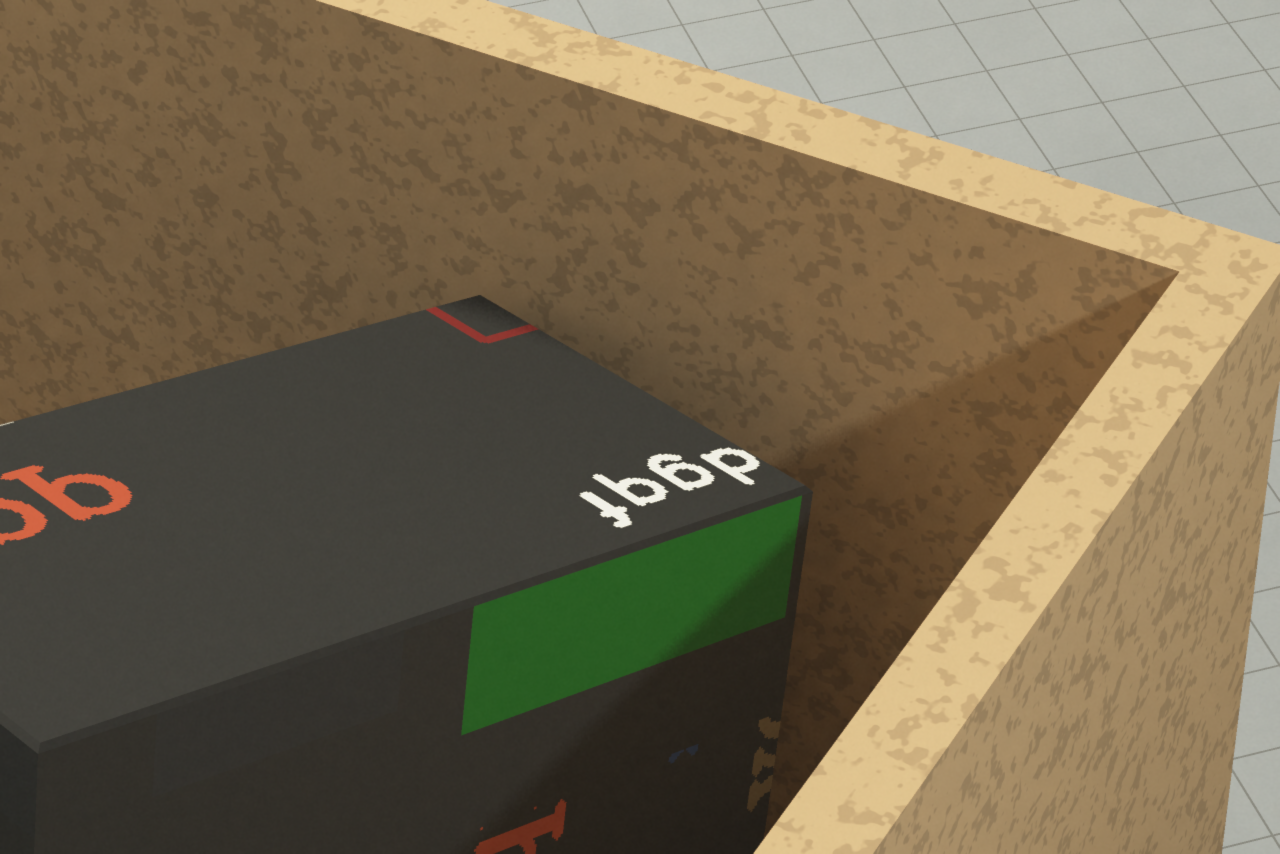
front-most of the spot at pixel (743, 333), the spot at pixel (1137, 452) = the spot at pixel (1137, 452)
measured depth of the spot at pixel (187, 401) = 50.7 cm
Distance (the spot at pixel (418, 381), the spot at pixel (187, 401)) = 3.3 cm
distance camera to the spot at pixel (1109, 304) = 49.4 cm
distance camera to the spot at pixel (272, 772) = 45.5 cm
sensor-to-spot at pixel (418, 381) distance = 51.9 cm
